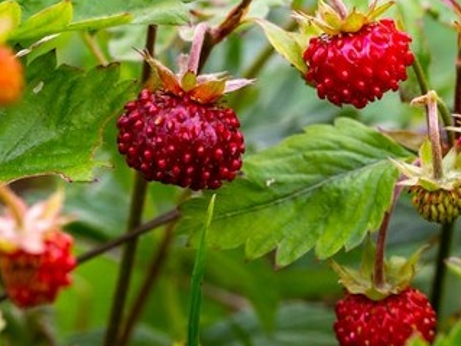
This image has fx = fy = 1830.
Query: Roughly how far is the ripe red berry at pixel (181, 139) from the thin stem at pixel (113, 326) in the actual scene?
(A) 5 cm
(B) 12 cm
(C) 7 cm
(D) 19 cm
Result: (A) 5 cm
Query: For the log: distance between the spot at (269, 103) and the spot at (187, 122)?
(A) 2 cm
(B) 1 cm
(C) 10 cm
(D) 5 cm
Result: (C) 10 cm
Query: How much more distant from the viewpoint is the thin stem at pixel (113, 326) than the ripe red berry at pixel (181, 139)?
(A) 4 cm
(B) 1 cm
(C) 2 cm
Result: (A) 4 cm
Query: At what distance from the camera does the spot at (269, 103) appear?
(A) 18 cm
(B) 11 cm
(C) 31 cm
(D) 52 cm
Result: (C) 31 cm
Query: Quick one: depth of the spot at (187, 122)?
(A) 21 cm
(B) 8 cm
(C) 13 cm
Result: (A) 21 cm
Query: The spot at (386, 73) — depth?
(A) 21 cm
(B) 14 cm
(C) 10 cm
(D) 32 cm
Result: (A) 21 cm
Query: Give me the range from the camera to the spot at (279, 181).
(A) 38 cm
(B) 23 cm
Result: (B) 23 cm
